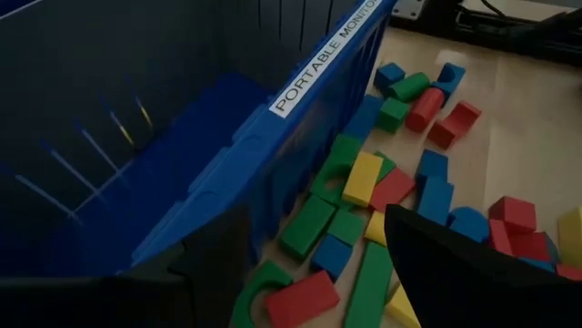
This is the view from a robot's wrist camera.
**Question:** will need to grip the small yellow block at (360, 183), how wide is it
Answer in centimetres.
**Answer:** 2.8 centimetres

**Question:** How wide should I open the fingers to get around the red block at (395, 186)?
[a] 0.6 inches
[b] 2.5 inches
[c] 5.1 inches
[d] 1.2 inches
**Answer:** d

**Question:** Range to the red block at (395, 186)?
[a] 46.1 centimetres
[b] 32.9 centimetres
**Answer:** b

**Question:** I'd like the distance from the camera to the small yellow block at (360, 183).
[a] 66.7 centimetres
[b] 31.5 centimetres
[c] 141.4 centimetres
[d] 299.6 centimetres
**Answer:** b

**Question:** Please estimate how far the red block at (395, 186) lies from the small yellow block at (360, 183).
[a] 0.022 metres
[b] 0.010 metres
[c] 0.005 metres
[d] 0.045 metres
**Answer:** d

